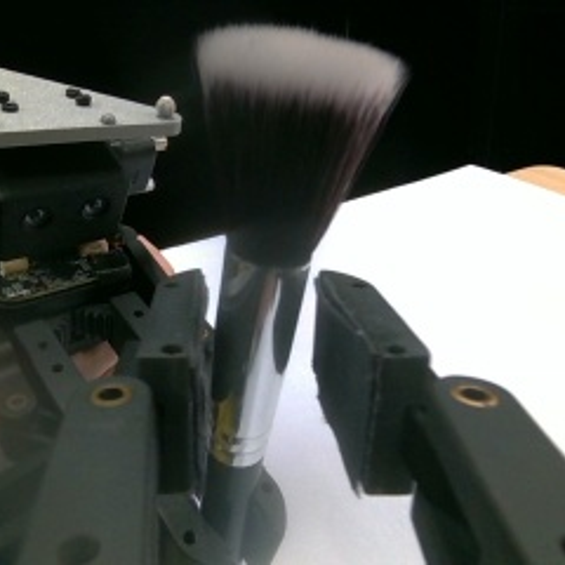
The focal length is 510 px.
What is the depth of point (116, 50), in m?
0.775
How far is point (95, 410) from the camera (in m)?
0.072
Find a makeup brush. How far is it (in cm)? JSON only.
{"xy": [302, 88], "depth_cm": 7.4}
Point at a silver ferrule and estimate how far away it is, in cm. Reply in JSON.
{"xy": [260, 302], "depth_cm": 9.1}
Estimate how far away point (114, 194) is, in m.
0.177
